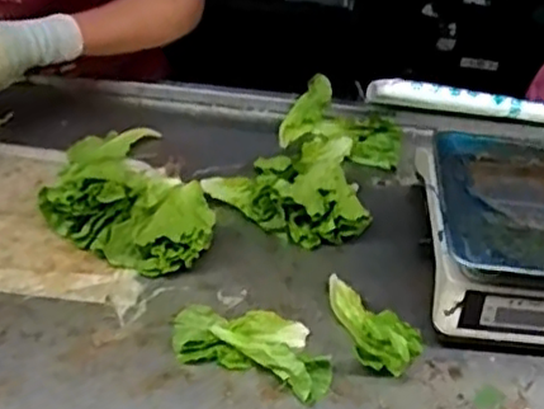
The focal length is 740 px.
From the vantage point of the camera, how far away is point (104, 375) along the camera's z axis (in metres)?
0.675

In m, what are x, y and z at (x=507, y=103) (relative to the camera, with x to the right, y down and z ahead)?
(0.322, -0.136, 1.006)

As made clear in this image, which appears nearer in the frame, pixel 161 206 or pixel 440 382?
pixel 440 382

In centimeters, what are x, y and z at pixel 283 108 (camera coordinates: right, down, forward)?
(1.7, -13.3, 106.7)

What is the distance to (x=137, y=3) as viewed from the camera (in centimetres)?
97.4

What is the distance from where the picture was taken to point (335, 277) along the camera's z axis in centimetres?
76.4

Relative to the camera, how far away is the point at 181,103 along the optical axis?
3.547 ft

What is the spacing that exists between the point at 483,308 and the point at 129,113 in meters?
0.599

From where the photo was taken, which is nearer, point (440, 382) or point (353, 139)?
point (440, 382)

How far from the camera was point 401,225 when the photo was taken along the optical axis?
0.896m

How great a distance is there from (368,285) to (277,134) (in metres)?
0.312

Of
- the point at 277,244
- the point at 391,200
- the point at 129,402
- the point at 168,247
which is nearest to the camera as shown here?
the point at 129,402

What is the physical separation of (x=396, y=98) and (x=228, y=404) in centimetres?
52.3

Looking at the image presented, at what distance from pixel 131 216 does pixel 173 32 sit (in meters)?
0.325

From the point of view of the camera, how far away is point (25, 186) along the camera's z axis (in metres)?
0.912

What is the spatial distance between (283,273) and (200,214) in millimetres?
108

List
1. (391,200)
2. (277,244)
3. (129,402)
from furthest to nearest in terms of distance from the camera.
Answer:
(391,200) > (277,244) > (129,402)

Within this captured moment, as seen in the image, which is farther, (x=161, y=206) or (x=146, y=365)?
(x=161, y=206)

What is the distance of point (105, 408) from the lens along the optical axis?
64.7 centimetres

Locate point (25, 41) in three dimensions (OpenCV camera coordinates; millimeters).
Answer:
(-278, -182, 891)

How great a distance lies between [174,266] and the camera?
2.552 feet

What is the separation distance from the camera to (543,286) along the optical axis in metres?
0.659

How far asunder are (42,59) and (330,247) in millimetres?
408
